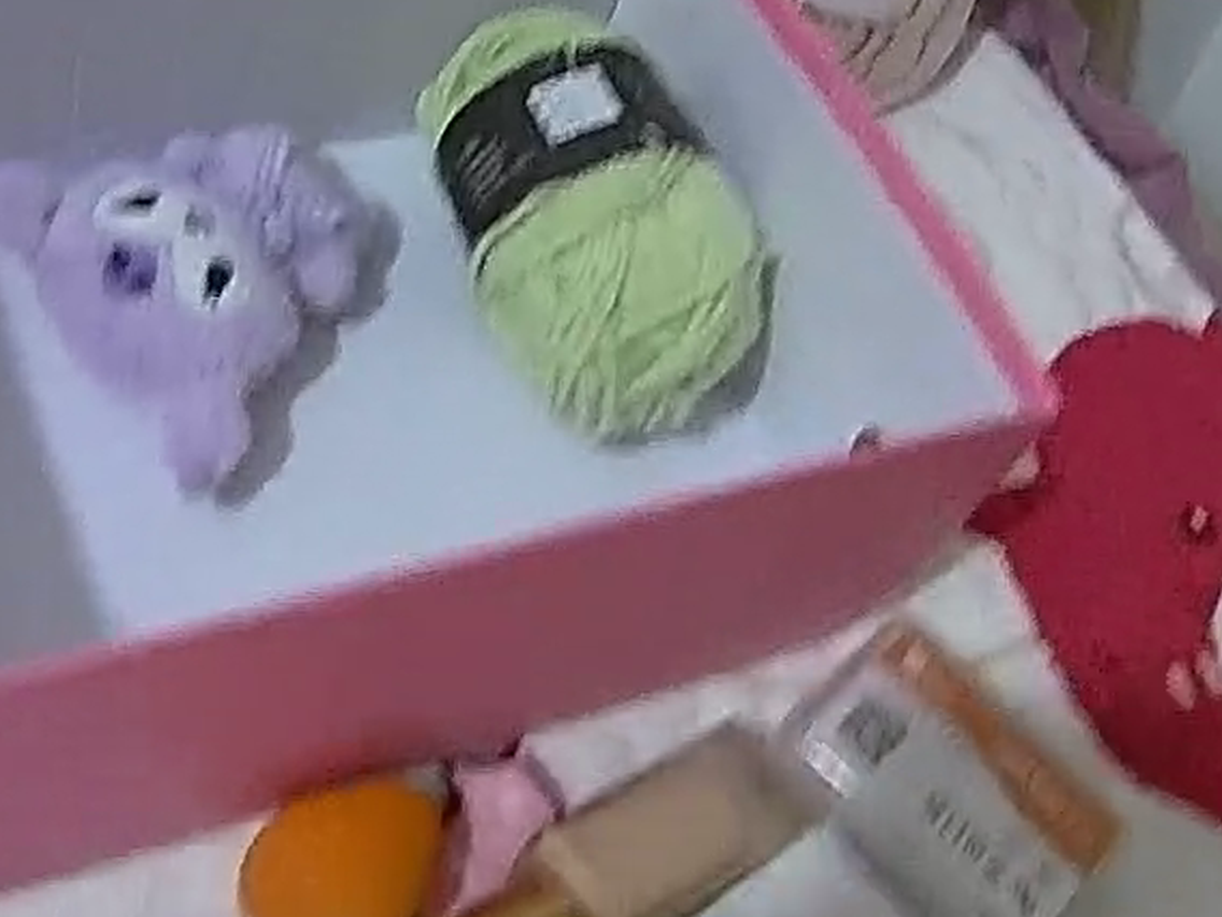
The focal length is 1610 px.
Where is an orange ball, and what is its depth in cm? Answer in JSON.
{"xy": [338, 872], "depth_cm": 34.8}
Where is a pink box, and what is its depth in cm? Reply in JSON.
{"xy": [403, 668], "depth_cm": 32.2}
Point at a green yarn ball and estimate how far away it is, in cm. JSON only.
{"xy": [607, 255], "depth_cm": 39.4}
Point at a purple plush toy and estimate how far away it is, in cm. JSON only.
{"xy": [188, 289], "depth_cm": 39.7}
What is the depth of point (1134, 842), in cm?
41.2
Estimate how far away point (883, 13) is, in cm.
48.9
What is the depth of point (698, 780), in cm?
37.8
